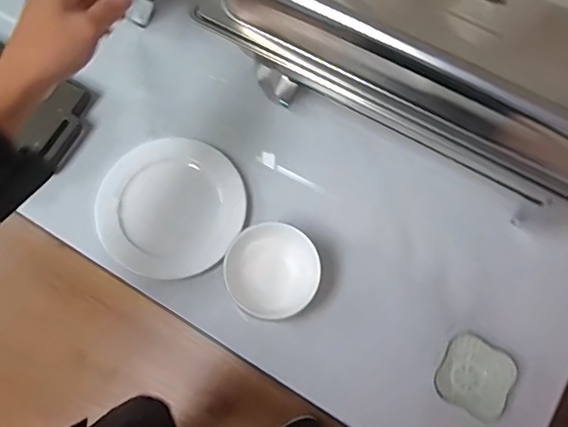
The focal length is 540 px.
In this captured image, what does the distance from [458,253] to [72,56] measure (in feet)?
1.783

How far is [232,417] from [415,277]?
92.0 centimetres

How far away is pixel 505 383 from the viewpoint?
0.651 metres

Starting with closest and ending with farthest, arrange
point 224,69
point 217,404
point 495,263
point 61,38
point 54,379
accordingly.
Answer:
point 61,38
point 495,263
point 224,69
point 217,404
point 54,379

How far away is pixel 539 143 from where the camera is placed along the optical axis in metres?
0.578

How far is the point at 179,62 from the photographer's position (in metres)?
0.869

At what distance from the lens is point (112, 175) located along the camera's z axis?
759mm

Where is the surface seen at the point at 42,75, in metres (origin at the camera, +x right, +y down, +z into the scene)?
(-0.188, -0.107, 0.419)

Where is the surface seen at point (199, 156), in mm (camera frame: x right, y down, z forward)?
(-121, -82, 771)

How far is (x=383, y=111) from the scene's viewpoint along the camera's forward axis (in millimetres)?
683

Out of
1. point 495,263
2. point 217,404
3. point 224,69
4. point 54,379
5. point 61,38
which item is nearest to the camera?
point 61,38

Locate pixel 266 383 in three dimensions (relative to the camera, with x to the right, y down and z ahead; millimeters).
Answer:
(-49, 474, 1499)

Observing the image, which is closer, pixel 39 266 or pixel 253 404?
pixel 253 404

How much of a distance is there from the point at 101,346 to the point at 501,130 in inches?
56.81

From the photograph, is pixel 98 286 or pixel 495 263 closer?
pixel 495 263

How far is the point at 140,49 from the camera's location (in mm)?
851

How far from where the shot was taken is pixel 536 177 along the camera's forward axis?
602mm

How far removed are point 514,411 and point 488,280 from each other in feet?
0.542

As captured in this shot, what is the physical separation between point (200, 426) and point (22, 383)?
598 mm

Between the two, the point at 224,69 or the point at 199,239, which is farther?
the point at 224,69

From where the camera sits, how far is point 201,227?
0.738m

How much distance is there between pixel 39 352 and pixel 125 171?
3.795 ft

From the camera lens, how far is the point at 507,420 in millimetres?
663
